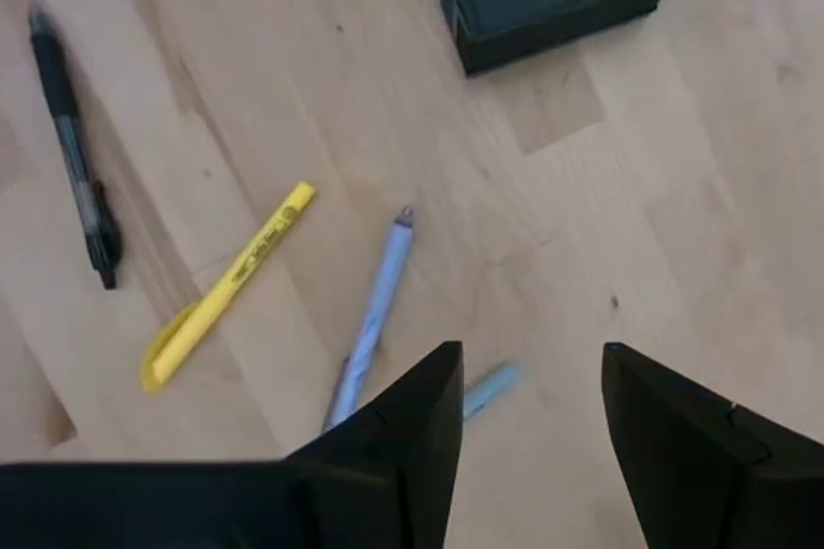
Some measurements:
**Please report the left/right offset of the yellow pen at x=223, y=287 from the gripper. Measure in centimeters.**
Left by 14.4 cm

**By how much should the gripper move forward to bring its tips level with the yellow pen at x=223, y=287? Measure in centimeters.**
13.8 cm

